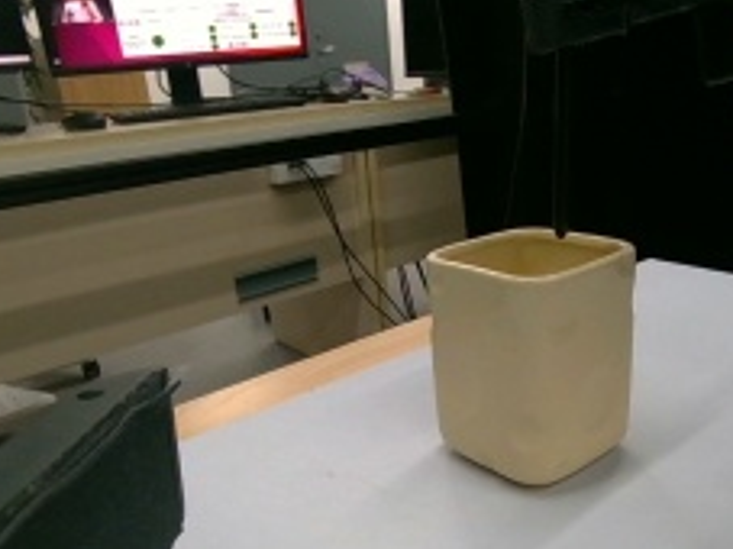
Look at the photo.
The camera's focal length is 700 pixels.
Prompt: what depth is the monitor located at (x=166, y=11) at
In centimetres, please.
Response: 157.8 cm

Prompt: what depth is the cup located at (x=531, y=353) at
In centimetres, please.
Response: 30.7 cm

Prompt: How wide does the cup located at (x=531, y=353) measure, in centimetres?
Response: 9.6 cm

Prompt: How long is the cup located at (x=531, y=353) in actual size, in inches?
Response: 5.4 in

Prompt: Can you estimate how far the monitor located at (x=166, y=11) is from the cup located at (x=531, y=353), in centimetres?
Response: 161.7 cm

